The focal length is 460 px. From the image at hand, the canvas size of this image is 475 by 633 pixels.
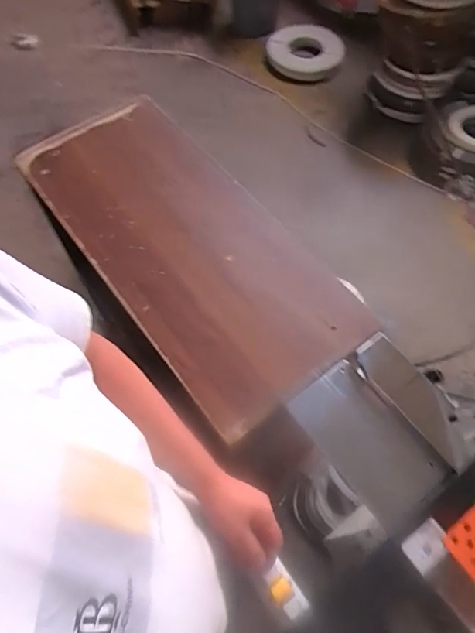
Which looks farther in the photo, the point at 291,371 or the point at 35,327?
the point at 291,371

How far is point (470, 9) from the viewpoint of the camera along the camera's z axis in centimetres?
192.8

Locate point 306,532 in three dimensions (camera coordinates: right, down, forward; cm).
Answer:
(21.8, 67.7, 145.5)

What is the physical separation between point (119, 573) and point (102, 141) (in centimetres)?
96.6

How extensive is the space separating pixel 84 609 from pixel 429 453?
60.9cm

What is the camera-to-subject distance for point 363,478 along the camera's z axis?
0.807m

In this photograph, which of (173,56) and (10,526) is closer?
(10,526)

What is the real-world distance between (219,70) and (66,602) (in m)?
2.777

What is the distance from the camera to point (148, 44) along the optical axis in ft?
8.217

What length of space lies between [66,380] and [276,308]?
53.9 centimetres

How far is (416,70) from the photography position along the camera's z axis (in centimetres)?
210.4

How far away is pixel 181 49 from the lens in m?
2.548

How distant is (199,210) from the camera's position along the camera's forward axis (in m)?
0.953

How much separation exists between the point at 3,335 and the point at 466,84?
2.740 metres

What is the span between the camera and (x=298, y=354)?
0.783m

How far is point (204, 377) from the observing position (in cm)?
78.4

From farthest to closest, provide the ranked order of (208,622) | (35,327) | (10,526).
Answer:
(208,622), (35,327), (10,526)

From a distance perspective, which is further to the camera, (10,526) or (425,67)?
(425,67)

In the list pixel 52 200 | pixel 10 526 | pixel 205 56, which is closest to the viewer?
pixel 10 526

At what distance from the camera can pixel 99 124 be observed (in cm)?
104.3

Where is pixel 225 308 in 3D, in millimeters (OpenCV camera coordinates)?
(-22, -15, 842)

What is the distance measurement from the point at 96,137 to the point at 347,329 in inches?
27.90

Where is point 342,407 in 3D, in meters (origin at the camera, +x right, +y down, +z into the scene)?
(0.182, 0.158, 0.802)
